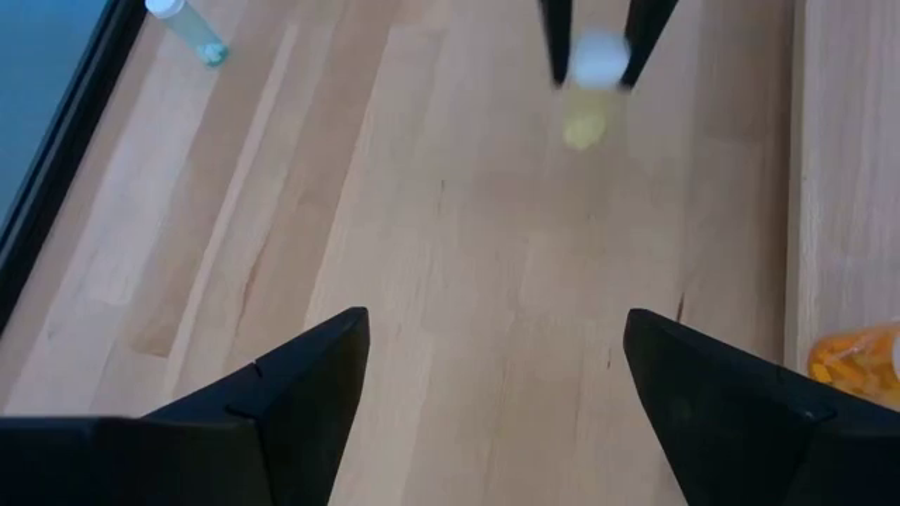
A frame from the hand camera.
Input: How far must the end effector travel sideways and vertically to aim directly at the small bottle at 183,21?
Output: left by 21.9 cm, then up by 10.8 cm
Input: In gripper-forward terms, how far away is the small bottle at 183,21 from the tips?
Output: 29.0 cm
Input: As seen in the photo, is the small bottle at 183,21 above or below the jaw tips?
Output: above
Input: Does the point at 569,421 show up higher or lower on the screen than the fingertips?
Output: lower
